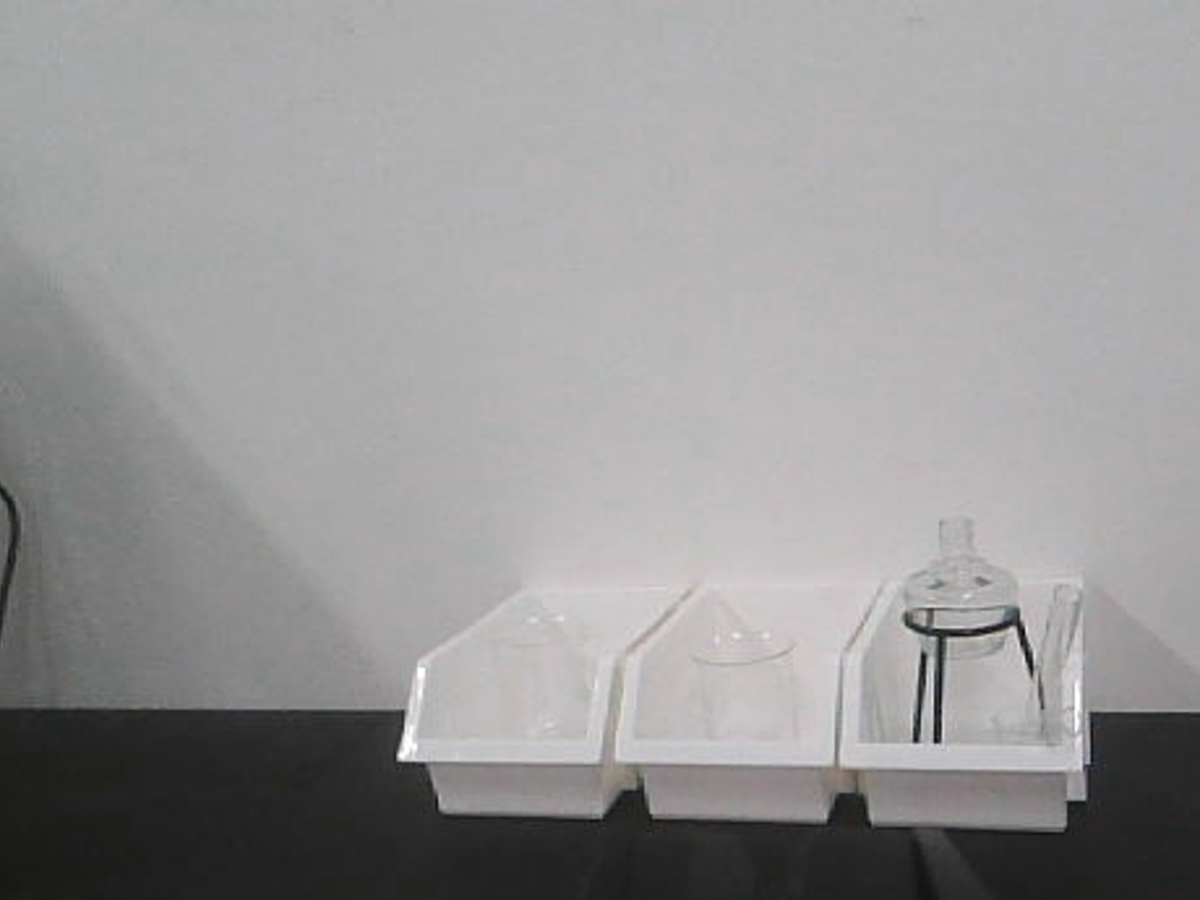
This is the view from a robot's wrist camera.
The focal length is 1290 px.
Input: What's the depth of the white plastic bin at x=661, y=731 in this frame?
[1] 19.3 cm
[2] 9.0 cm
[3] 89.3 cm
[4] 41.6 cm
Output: 3
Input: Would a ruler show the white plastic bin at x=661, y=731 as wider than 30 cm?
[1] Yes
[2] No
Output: 2
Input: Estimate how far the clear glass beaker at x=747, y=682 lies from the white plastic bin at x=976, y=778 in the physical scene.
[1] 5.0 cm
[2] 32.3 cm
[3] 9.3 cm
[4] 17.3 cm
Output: 4
